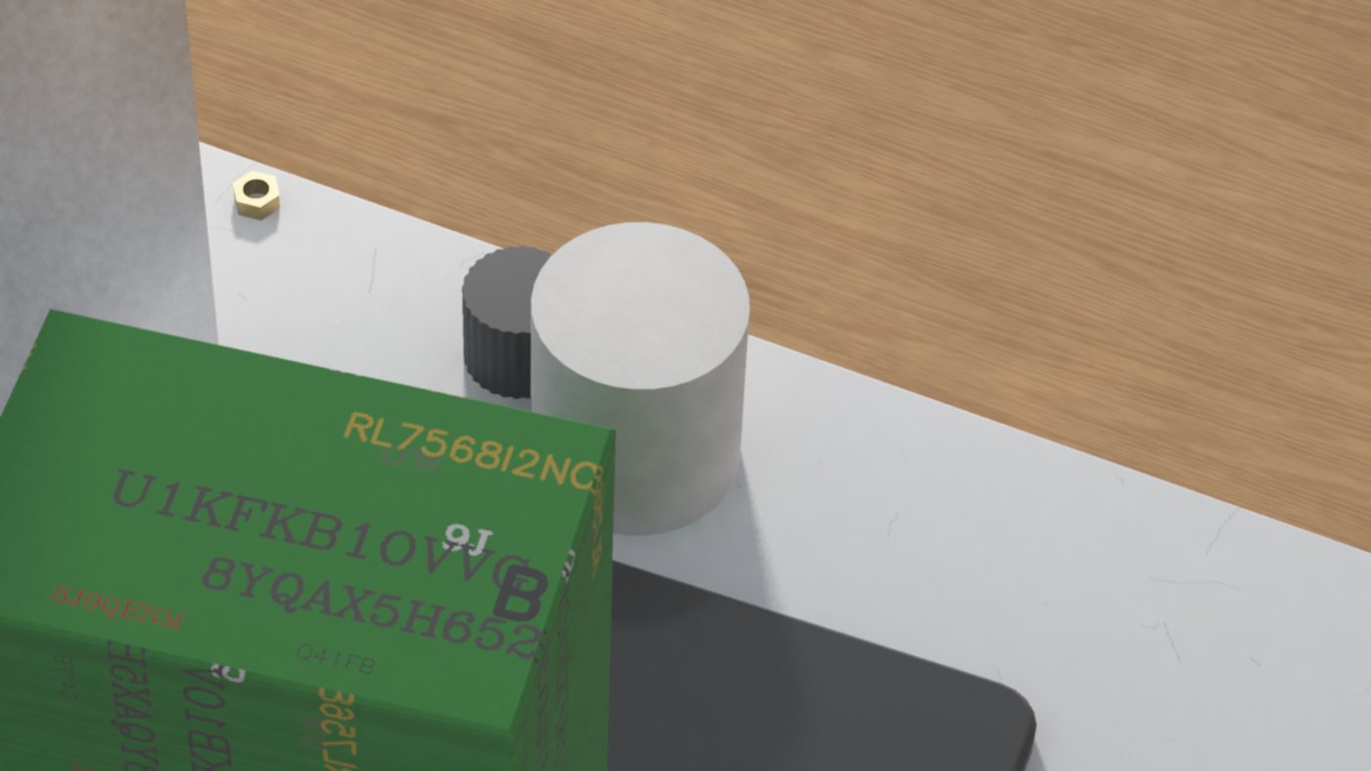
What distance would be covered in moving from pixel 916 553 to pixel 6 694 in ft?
0.840

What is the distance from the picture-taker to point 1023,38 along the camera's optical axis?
1.975 metres

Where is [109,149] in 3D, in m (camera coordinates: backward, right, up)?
(-0.784, -0.114, 0.047)

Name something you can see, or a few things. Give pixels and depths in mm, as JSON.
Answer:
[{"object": "cap", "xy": [500, 319], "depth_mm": 856}, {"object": "cylinder", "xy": [647, 364], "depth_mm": 814}]

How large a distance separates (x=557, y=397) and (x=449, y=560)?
184 mm

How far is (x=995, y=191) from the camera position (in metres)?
1.911

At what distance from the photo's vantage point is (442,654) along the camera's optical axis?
0.630 metres

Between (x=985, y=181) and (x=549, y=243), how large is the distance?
214 millimetres

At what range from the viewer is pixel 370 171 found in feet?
6.256

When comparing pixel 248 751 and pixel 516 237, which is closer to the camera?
pixel 248 751

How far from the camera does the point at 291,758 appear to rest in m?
0.642

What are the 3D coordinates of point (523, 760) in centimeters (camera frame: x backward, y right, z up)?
(-63.7, -2.6, -6.0)

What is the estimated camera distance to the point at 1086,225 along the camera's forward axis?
6.229ft

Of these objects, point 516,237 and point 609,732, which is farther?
point 516,237

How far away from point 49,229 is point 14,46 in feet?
0.176

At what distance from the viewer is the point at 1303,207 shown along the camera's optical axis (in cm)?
191.0

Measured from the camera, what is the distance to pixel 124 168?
2.604ft
